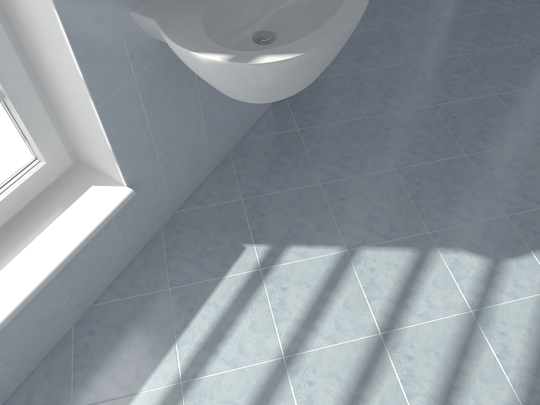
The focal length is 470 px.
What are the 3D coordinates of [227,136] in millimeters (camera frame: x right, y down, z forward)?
(-180, -281, 1984)

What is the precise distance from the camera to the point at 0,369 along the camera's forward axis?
4.46 ft

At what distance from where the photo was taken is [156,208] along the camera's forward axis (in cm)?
173

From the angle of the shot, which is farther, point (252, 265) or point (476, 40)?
point (476, 40)

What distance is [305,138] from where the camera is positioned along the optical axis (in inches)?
83.1

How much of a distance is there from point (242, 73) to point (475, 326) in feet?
3.75

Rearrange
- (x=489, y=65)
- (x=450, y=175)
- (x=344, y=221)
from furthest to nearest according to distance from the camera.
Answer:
1. (x=489, y=65)
2. (x=450, y=175)
3. (x=344, y=221)

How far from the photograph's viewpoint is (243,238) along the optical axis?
1.79 meters

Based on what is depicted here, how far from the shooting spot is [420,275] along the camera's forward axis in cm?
169

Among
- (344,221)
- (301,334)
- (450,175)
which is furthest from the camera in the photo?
(450,175)

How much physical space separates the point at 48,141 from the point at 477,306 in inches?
59.1

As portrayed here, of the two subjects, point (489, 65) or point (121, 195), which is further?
point (489, 65)

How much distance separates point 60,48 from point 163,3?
0.29 metres

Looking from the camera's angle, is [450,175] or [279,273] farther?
[450,175]

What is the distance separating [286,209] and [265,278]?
0.32 metres

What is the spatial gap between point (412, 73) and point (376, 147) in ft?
1.90

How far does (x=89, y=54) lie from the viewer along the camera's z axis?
1.16 m

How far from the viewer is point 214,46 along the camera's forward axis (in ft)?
3.70

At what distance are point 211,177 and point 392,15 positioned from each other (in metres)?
1.55

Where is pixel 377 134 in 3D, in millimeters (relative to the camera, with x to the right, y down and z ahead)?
(489, -307, 2122)

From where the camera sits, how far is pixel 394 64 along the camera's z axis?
243 centimetres

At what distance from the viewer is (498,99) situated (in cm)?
226

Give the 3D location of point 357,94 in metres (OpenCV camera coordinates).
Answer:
(0.43, -0.53, 2.29)
